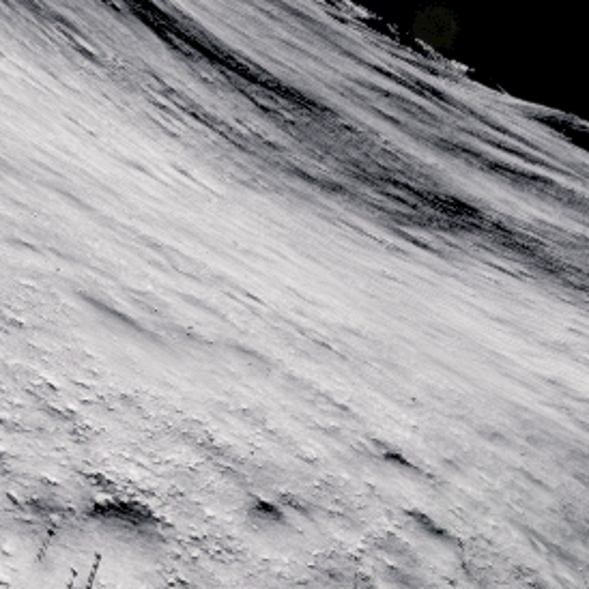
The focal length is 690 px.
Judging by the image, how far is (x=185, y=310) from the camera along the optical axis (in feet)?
30.6

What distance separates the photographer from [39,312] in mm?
7009

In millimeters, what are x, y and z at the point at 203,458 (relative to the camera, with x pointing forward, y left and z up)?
(6278, 659, -1251)

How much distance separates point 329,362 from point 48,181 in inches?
198

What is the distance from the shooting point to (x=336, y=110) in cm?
5056

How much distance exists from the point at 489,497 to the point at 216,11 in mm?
59159

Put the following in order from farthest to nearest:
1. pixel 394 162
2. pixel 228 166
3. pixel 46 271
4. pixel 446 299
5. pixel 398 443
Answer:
pixel 394 162 → pixel 228 166 → pixel 446 299 → pixel 398 443 → pixel 46 271

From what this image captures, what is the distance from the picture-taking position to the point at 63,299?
7566 mm

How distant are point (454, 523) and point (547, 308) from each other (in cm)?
2532

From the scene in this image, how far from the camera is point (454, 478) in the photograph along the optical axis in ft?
30.5

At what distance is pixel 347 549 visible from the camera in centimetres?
645

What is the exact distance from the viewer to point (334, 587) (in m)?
5.90

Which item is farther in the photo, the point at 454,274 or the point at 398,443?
the point at 454,274

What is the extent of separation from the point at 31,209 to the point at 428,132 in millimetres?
62872

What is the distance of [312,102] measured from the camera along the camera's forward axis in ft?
159

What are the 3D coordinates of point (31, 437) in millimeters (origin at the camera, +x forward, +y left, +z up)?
(5327, 1642, -853)

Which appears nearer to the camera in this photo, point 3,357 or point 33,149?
point 3,357

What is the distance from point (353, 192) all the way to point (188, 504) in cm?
3031

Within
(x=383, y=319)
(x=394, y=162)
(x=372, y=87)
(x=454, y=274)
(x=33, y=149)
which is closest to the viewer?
(x=33, y=149)

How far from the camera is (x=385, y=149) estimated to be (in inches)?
1878

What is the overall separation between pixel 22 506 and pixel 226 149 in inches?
991

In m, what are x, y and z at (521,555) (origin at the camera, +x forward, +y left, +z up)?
(8.52, -2.70, -3.01)

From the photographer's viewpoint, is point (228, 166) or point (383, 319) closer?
point (383, 319)
